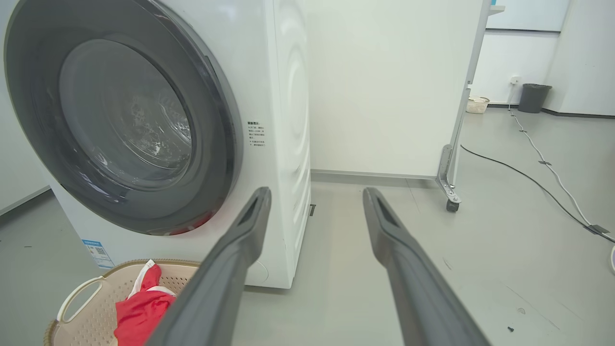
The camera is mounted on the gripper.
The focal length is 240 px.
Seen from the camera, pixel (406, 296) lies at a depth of 64 millimeters.
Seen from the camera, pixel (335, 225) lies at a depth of 882 millimeters.
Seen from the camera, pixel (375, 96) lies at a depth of 832 millimeters.
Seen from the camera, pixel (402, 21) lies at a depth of 701 millimeters.
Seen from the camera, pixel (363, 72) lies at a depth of 803 millimeters.
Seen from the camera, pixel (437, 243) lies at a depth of 775 millimeters.
